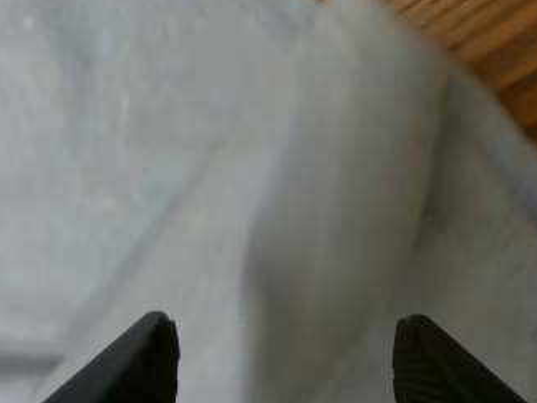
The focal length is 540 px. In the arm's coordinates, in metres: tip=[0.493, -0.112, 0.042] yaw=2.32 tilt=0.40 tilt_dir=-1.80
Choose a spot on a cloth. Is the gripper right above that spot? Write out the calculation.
Cloth: at (58, 72)
Spot straight below the gripper: (324, 261)
Offset right in the image ≈ -0.079 m
Offset up in the image ≈ 0.049 m
Image right, in the arm's axes = (cos(yaw), sin(yaw)) = (cos(2.32), sin(2.32)) = (-0.681, 0.732)
Image up, in the arm's axes = (-sin(yaw), cos(yaw)) = (-0.732, -0.681)
Move = offset right × image right + offset up × image up = -0.079 × (-0.681, 0.732) + 0.049 × (-0.732, -0.681) = (0.018, -0.091) m
Goal = tip + move = (0.493, -0.112) + (0.018, -0.091) = (0.511, -0.203) m
Distance to move = √(0.018² + (-0.091)²) = 0.093 m
Lined up (within 0.02 m)? 0.093 ≥ 0.02, so no
